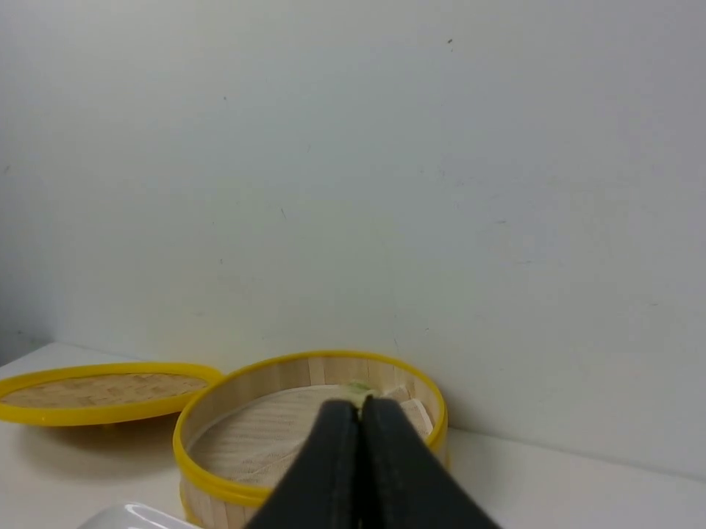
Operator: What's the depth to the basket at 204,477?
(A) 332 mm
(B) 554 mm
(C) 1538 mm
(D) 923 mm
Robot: B
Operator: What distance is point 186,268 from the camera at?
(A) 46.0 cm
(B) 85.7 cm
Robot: B
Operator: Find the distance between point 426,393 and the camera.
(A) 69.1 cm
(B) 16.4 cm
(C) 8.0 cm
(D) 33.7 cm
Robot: A
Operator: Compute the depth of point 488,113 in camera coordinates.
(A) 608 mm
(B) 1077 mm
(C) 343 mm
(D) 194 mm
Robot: A
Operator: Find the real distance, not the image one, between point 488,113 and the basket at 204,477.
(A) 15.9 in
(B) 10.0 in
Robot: A
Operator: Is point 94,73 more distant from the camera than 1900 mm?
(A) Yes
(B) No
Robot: B
